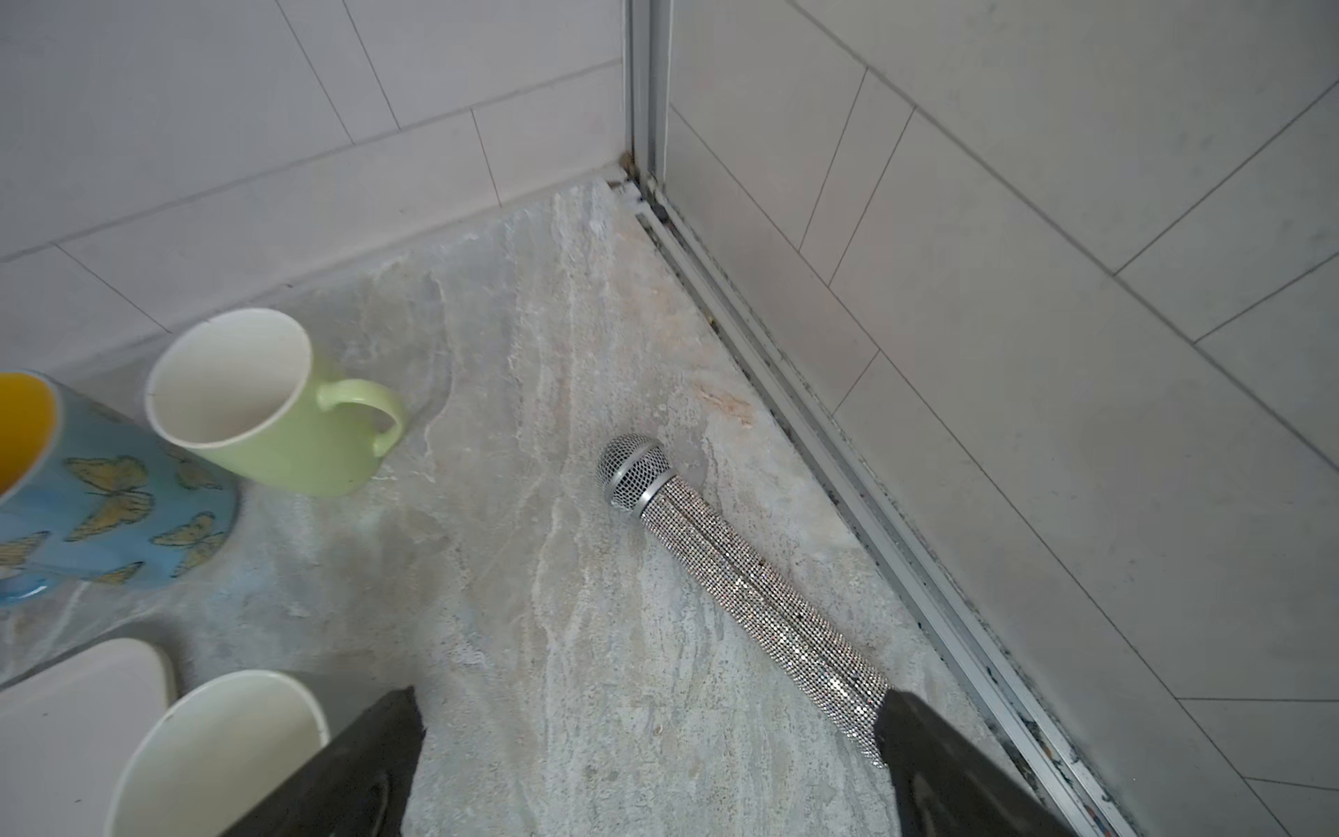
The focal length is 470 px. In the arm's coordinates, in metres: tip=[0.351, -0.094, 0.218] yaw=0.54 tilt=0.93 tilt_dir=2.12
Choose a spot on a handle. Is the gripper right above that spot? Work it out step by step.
Handle: at (351, 390)
Going straight down, the gripper lands at: (654, 702)
Error right in the image ≈ -0.169 m
Error up in the image ≈ 0.143 m
Image right, in the arm's axes = (cos(yaw), sin(yaw)) = (cos(0.54), sin(0.54)) = (0.858, 0.514)
Image up, in the arm's axes = (-sin(yaw), cos(yaw)) = (-0.514, 0.858)
Move = error right · image right + error up · image up = -0.169 · (0.858, 0.514) + 0.143 · (-0.514, 0.858) = (-0.219, 0.036) m
Goal = tip + move = (0.351, -0.094) + (-0.219, 0.036) = (0.132, -0.058) m
Length of the move = √((-0.219)² + 0.036²) = 0.222 m
Lined up (within 0.02 m)? 0.222 ≥ 0.02, so no
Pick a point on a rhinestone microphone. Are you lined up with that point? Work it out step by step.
Rhinestone microphone: at (644, 486)
Going straight down, the gripper lands at: (654, 702)
Error right in the image ≈ -0.007 m
Error up in the image ≈ 0.111 m
Image right, in the arm's axes = (cos(yaw), sin(yaw)) = (cos(0.54), sin(0.54)) = (0.858, 0.514)
Image up, in the arm's axes = (-sin(yaw), cos(yaw)) = (-0.514, 0.858)
Move = error right · image right + error up · image up = -0.007 · (0.858, 0.514) + 0.111 · (-0.514, 0.858) = (-0.063, 0.092) m
Goal = tip + move = (0.351, -0.094) + (-0.063, 0.092) = (0.288, -0.002) m
Length of the move = √((-0.063)² + 0.092²) = 0.112 m
Lined up (within 0.02 m)? 0.112 ≥ 0.02, so no
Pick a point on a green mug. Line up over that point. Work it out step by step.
Green mug: at (248, 399)
Going straight down, the gripper lands at: (654, 702)
Error right in the image ≈ -0.248 m
Error up in the image ≈ 0.154 m
Image right, in the arm's axes = (cos(yaw), sin(yaw)) = (cos(0.54), sin(0.54)) = (0.858, 0.514)
Image up, in the arm's axes = (-sin(yaw), cos(yaw)) = (-0.514, 0.858)
Move = error right · image right + error up · image up = -0.248 · (0.858, 0.514) + 0.154 · (-0.514, 0.858) = (-0.292, 0.005) m
Goal = tip + move = (0.351, -0.094) + (-0.292, 0.005) = (0.059, -0.089) m
Length of the move = √((-0.292)² + 0.005²) = 0.292 m
Already lined up (within 0.02 m)? 0.292 ≥ 0.02, so no
